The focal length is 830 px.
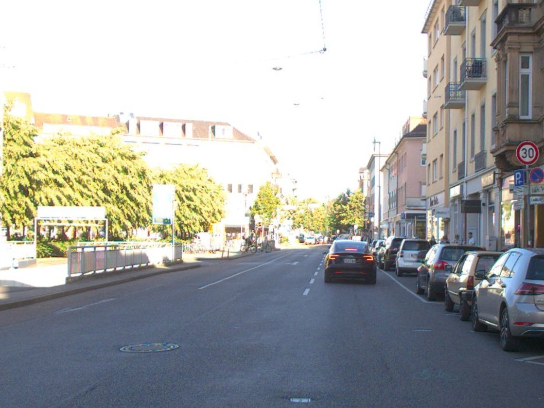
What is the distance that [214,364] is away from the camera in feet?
31.8

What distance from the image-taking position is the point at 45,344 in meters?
11.8

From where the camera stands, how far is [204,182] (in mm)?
71061

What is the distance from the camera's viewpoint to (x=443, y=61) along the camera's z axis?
5617 cm

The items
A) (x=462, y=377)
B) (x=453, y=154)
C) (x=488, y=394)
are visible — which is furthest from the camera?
(x=453, y=154)

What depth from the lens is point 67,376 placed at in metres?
8.89

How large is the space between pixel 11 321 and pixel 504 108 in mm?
20271

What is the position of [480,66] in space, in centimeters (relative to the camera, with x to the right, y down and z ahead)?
(982, -619, 3879)

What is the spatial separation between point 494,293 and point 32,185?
37972mm

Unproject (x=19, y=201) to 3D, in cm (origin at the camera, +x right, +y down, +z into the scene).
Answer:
(-1365, -10, 4602)

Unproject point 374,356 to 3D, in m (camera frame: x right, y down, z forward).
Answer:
(1.32, 1.87, 10.56)

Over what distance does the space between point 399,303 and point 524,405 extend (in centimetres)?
1182

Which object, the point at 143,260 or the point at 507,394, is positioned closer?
the point at 507,394

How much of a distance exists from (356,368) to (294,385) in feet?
4.30

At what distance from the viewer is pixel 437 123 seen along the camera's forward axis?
59552 mm

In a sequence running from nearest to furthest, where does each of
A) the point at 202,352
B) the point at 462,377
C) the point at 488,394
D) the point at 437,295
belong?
the point at 488,394 → the point at 462,377 → the point at 202,352 → the point at 437,295

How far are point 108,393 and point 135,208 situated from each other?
49.9 m

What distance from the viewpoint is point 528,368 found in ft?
32.1

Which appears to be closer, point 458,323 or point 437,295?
point 458,323

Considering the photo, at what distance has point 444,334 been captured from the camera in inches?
516

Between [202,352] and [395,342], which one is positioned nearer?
[202,352]

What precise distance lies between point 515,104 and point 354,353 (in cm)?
1956

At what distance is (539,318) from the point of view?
11088mm
